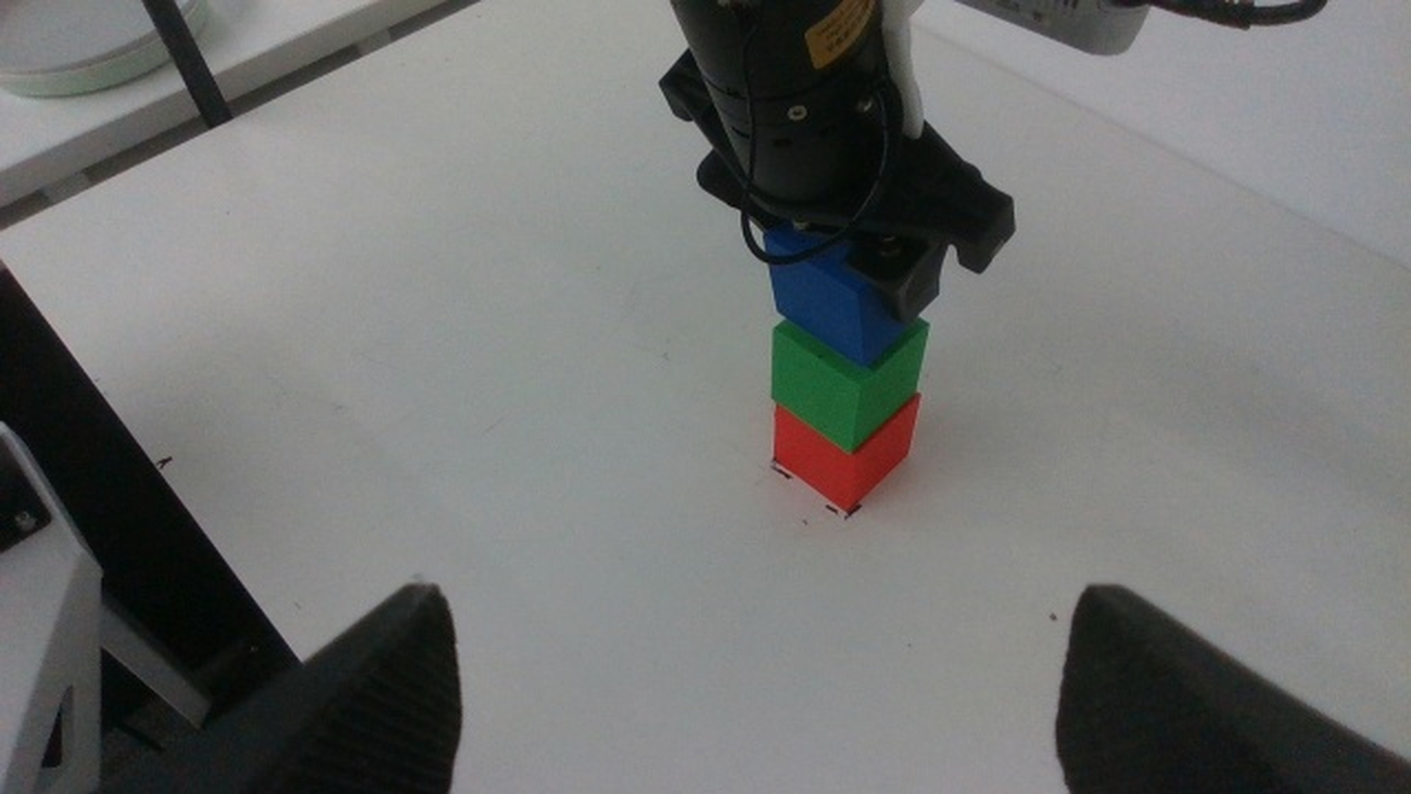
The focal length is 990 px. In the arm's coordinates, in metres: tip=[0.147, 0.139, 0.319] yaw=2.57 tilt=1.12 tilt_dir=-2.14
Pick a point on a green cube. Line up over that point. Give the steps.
Green cube: at (841, 395)
Spot straight below the gripper: below the image
Gap right in the image ≈ 0.051 m
Gap up in the image ≈ 0.244 m
Image right, in the arm's axes = (cos(yaw), sin(yaw)) = (cos(2.57), sin(2.57)) = (-0.841, 0.541)
Image up, in the arm's axes = (-sin(yaw), cos(yaw)) = (-0.541, -0.841)
Move = gap right × image right + gap up × image up = 0.051 × (-0.841, 0.541) + 0.244 × (-0.541, -0.841) = (-0.175, -0.178) m
Goal = tip + move = (0.147, 0.139) + (-0.175, -0.178) = (-0.028, -0.039) m
Length of the move = √((-0.175)² + (-0.178)²) = 0.250 m
Already lined up (within 0.02 m)? 0.250 ≥ 0.02, so no
